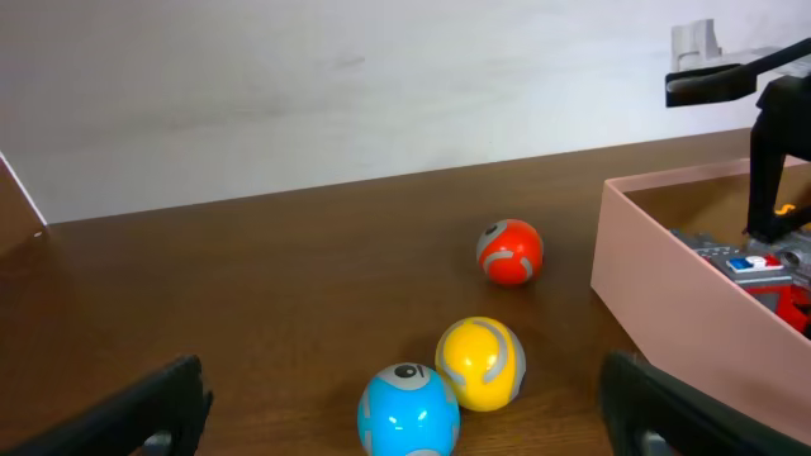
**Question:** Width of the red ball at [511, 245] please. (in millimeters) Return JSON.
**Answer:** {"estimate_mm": 55}

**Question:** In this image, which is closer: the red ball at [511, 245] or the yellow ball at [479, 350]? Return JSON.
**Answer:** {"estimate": "yellow ball"}

